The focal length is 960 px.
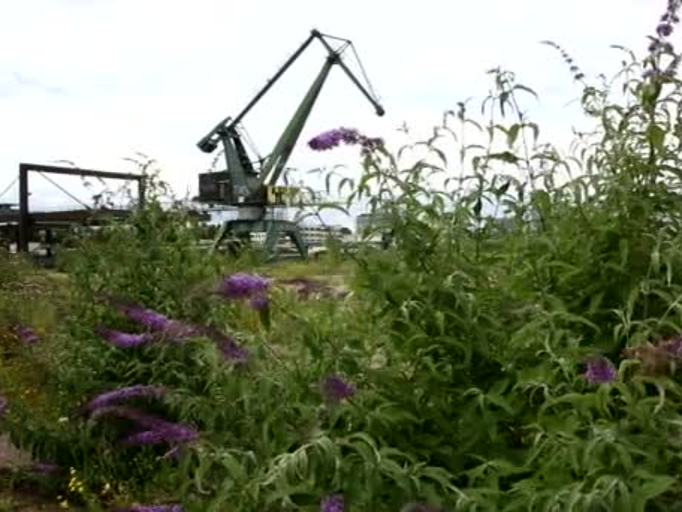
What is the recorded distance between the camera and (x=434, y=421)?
2467 millimetres

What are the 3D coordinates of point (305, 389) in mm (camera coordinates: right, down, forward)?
(-91, 347, 2500)

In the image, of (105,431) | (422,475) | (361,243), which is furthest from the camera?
(105,431)

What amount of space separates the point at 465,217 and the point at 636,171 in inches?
19.1

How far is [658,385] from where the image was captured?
2.02 m

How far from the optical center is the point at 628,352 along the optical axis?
7.06 ft

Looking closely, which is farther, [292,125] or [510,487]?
[292,125]

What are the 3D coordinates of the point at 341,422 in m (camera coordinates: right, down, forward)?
(0.00, 0.42, 2.42)

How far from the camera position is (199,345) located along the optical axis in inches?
112

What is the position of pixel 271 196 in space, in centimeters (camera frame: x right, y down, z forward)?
(-28, -24, 392)

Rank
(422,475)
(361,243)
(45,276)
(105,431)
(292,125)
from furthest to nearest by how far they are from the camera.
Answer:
(292,125) > (45,276) > (105,431) > (361,243) > (422,475)

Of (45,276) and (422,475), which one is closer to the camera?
(422,475)

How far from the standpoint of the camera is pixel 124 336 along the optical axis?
316cm

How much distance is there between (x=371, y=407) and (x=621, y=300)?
720 mm

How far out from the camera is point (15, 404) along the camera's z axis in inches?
176

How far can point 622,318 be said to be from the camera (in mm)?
2300

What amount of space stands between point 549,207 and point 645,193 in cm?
26

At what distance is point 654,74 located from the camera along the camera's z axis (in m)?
2.61

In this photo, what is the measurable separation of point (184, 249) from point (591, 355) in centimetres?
232

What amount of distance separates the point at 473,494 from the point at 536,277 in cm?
73

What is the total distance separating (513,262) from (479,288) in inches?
6.8

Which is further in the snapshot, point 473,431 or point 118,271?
point 118,271

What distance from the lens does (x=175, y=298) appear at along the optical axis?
13.2ft
